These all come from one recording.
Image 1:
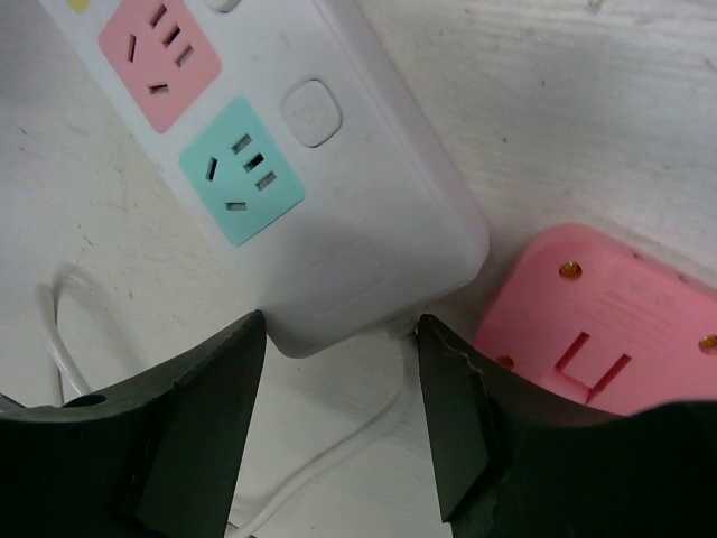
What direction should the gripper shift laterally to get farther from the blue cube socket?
right
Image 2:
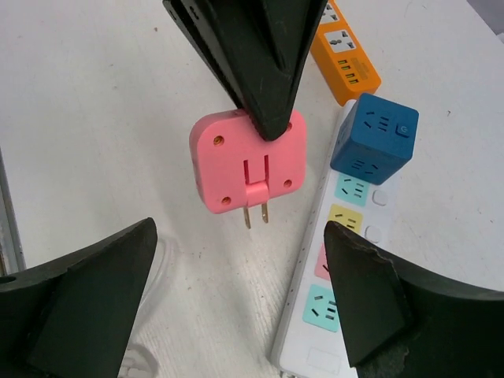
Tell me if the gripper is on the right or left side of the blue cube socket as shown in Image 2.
left
